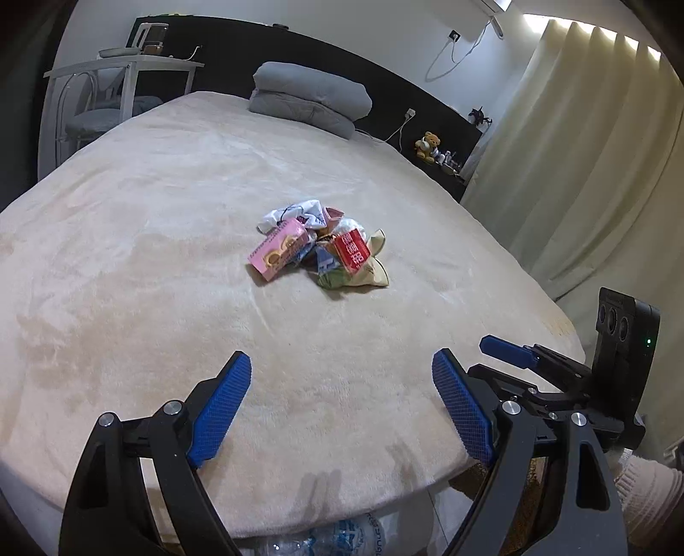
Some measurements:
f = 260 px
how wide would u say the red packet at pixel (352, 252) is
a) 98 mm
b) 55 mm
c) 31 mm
c
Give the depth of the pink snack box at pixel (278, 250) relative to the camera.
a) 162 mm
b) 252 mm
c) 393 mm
b
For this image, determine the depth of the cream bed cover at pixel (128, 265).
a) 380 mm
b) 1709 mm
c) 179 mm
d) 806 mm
c
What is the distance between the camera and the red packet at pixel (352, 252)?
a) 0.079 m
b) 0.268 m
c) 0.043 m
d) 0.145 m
b
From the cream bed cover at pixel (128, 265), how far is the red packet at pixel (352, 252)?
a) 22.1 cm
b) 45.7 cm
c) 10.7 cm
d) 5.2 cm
a
